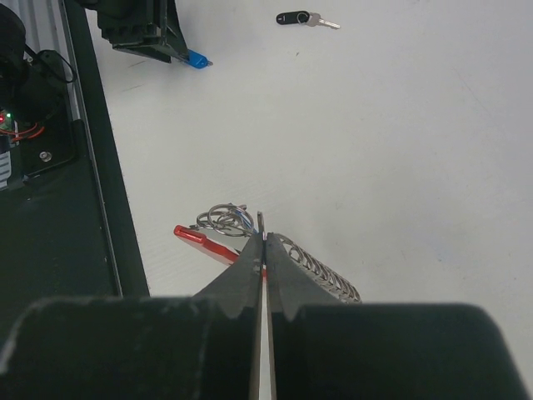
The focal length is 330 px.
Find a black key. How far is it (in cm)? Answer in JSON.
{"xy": [295, 17], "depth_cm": 46.3}
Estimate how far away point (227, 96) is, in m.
0.429
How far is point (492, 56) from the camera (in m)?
0.417
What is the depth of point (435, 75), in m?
0.414
